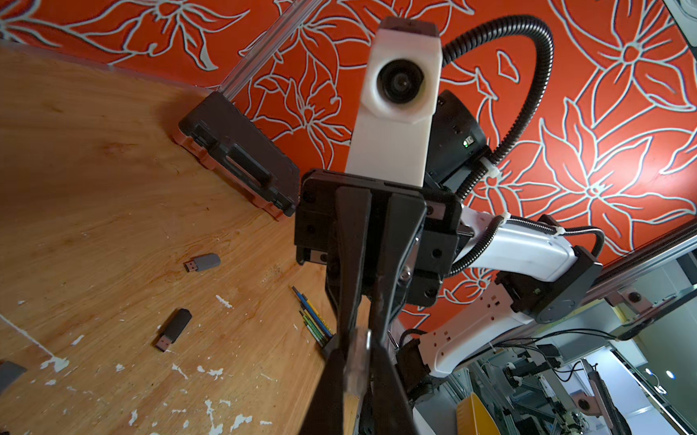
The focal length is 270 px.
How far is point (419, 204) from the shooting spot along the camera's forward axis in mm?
158

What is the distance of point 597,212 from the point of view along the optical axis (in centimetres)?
68.1

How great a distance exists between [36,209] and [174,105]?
0.35m

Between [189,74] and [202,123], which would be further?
[189,74]

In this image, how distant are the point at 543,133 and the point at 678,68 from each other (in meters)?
0.29

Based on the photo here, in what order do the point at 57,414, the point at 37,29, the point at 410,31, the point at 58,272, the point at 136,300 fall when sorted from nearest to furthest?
the point at 410,31
the point at 57,414
the point at 58,272
the point at 136,300
the point at 37,29

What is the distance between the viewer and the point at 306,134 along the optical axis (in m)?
0.80

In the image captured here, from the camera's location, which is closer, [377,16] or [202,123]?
[202,123]

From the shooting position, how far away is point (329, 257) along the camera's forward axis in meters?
0.17

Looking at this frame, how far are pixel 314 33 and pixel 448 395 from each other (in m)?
1.08

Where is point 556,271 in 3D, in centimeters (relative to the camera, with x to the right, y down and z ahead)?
(29.2, 7.0, 37.4)

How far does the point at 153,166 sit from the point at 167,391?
0.31 m

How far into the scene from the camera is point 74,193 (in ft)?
1.08

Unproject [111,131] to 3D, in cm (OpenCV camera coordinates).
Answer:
(-35.3, -12.0, 41.5)

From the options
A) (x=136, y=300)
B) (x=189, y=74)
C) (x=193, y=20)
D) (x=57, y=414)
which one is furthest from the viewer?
(x=189, y=74)

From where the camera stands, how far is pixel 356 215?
149 mm

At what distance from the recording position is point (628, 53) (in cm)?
58.4

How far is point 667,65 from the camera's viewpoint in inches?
22.66

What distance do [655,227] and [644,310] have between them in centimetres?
19.8

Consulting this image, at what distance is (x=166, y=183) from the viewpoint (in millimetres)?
441

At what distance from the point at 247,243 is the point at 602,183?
0.85 m

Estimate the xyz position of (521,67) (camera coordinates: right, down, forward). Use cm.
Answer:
(42.9, -34.9, 64.5)

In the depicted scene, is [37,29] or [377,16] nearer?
[37,29]
